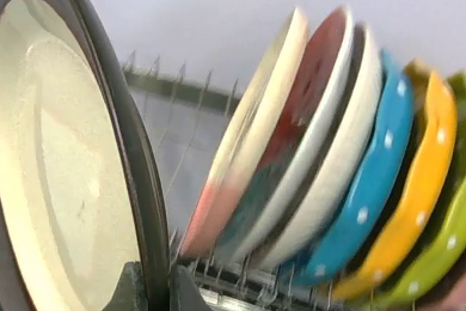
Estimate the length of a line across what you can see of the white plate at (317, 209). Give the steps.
Real size ≈ 15.2 cm
Edge pixels: (282, 261), (378, 49)
Size in the image = √((378 - 282)² + (261 - 49)²) = 233 px
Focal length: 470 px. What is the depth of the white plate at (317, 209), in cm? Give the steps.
Depth = focal length × real size / size in the image = 470 × 15.2 / 233 = 30.7 cm
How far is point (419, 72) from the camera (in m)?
0.314
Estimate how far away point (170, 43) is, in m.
0.519
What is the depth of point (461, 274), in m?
0.294
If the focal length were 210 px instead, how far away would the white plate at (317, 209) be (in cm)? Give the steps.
Depth = focal length × real size / size in the image = 210 × 15.2 / 233 = 13.7 cm
